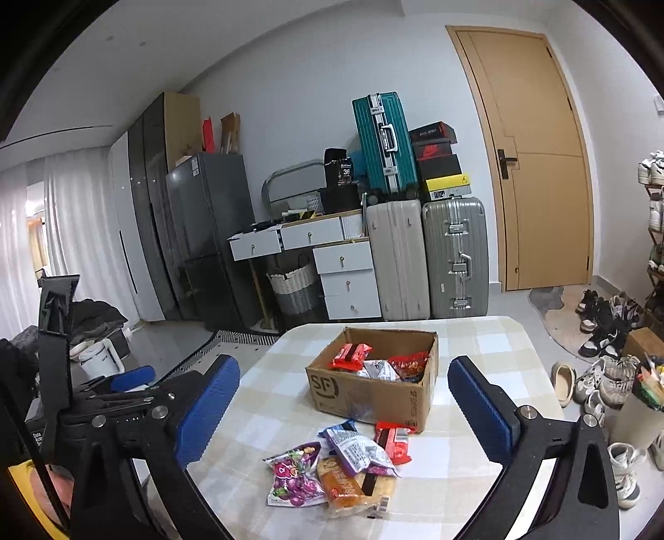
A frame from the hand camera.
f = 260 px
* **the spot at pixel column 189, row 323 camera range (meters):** 2.23
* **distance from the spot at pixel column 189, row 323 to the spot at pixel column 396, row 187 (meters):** 2.27
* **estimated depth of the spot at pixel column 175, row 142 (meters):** 1.65
